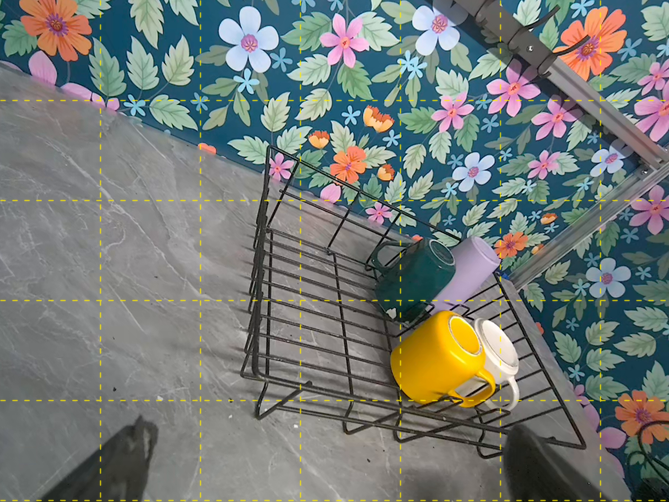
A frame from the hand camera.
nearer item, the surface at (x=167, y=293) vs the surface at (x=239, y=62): the surface at (x=167, y=293)
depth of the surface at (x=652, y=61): 0.647 metres
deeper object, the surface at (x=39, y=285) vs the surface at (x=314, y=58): the surface at (x=314, y=58)
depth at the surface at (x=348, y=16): 0.544 metres
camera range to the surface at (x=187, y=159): 0.579 metres
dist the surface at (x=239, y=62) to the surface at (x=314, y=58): 0.119 metres
